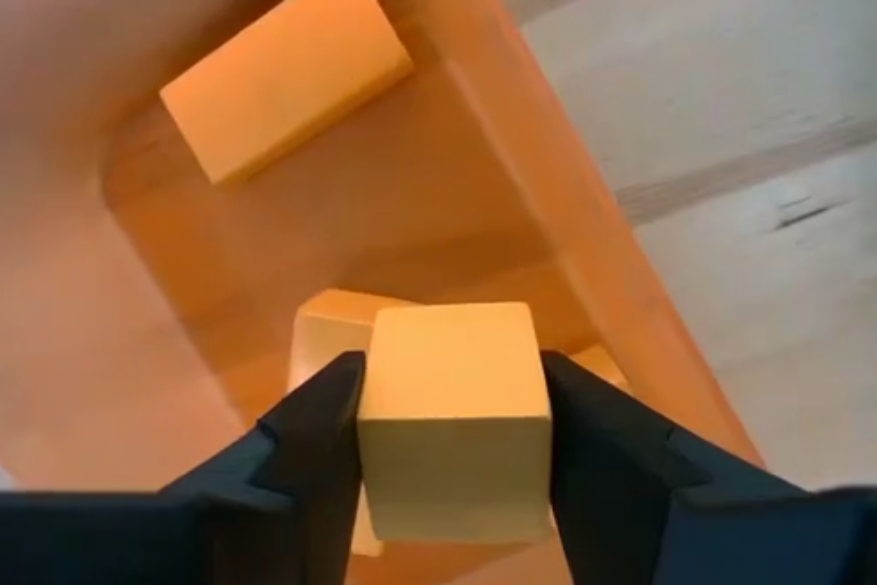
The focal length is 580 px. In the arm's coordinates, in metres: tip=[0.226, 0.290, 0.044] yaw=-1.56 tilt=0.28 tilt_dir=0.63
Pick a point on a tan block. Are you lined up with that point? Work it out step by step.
Tan block: at (453, 416)
Going straight down, the gripper lands at: (452, 382)
Gap right in the image ≈ 0.002 m
Gap up in the image ≈ 0.003 m
Image right, in the arm's axes = (cos(yaw), sin(yaw)) = (cos(-1.56), sin(-1.56)) = (0.011, -1.000)
Image up, in the arm's axes = (-sin(yaw), cos(yaw)) = (1.000, 0.011)
Move = gap right × image right + gap up × image up = 0.002 × (0.011, -1.000) + 0.003 × (1.000, 0.011) = (0.003, -0.002) m
Goal = tip + move = (0.226, 0.290) + (0.003, -0.002) = (0.229, 0.288) m
Length of the move = √(0.003² + (-0.002)²) = 0.004 m
Lined up (within 0.02 m)? 0.004 < 0.02, so yes
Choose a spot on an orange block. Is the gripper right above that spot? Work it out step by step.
Orange block: at (318, 56)
Going straight down, the gripper lands at: (452, 382)
Gap right in the image ≈ -0.036 m
Gap up in the image ≈ 0.070 m
Image right, in the arm's axes = (cos(yaw), sin(yaw)) = (cos(-1.56), sin(-1.56)) = (0.011, -1.000)
Image up, in the arm's axes = (-sin(yaw), cos(yaw)) = (1.000, 0.011)
Move = gap right × image right + gap up × image up = -0.036 × (0.011, -1.000) + 0.070 × (1.000, 0.011) = (0.070, 0.037) m
Goal = tip + move = (0.226, 0.290) + (0.070, 0.037) = (0.296, 0.327) m
Length of the move = √(0.070² + 0.037²) = 0.079 m
Lined up (within 0.02 m)? 0.079 ≥ 0.02, so no
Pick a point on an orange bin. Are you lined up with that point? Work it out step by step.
Orange bin: at (100, 279)
Going straight down, the gripper lands at: (452, 382)
Gap right in the image ≈ -0.108 m
Gap up in the image ≈ 0.013 m
Image right, in the arm's axes = (cos(yaw), sin(yaw)) = (cos(-1.56), sin(-1.56)) = (0.011, -1.000)
Image up, in the arm's axes = (-sin(yaw), cos(yaw)) = (1.000, 0.011)
Move = gap right × image right + gap up × image up = -0.108 × (0.011, -1.000) + 0.013 × (1.000, 0.011) = (0.012, 0.108) m
Goal = tip + move = (0.226, 0.290) + (0.012, 0.108) = (0.238, 0.398) m
Length of the move = √(0.012² + 0.108²) = 0.109 m
Lined up (within 0.02 m)? 0.109 ≥ 0.02, so no
